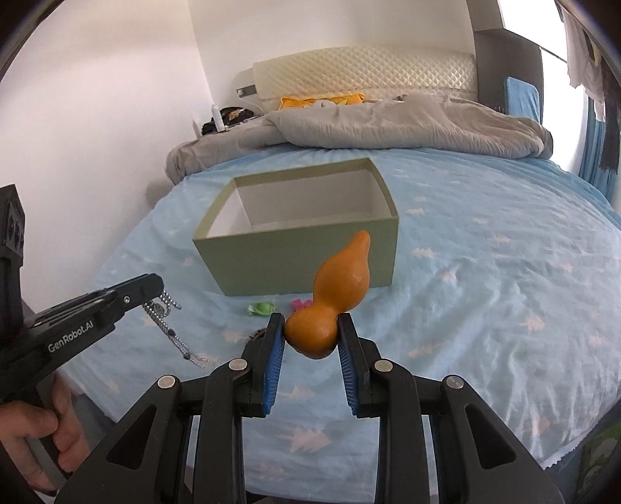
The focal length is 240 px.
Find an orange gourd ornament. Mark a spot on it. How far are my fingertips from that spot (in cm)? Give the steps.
Where the fingertips would meet: at (309, 324), depth ≈ 12.9 cm
Orange gourd ornament: at (341, 280), depth ≈ 11.7 cm
Ahead = object depth - fingertip depth = 11.7 - 12.9 = -1.2 cm
Right of the fingertips ≈ 1.6 cm
Down from the fingertips ≈ -2.5 cm
Total distance = sqrt(ahead^2 + right^2 + down^2) = sqrt((-1.2)^2 + 1.6^2 + (-2.5)^2) = 3.2 cm
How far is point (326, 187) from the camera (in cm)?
38.5
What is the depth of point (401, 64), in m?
1.18
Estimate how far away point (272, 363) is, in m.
0.08
